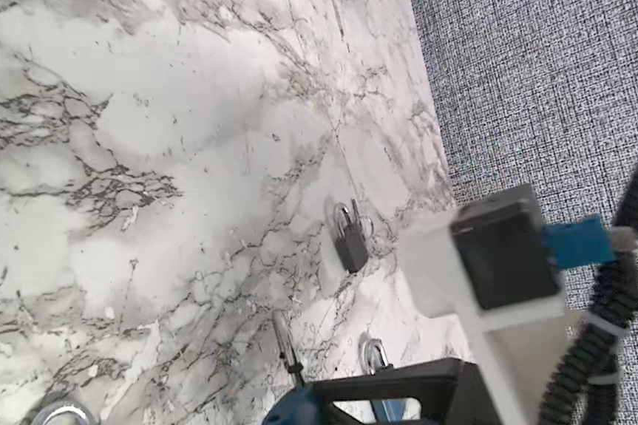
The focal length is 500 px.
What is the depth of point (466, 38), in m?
0.753
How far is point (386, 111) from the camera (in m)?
0.553
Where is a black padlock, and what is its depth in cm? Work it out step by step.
Position in the image: (344, 222)
Endpoints: (339, 203), (356, 271)
Apparent size = √((356 − 339)² + (271 − 203)²) = 70 px
Actual size ≈ 5.4 cm
Distance = focal length × actual size / apparent size = 500 × 5.4 / 70 = 38.6 cm
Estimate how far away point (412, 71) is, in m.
0.664
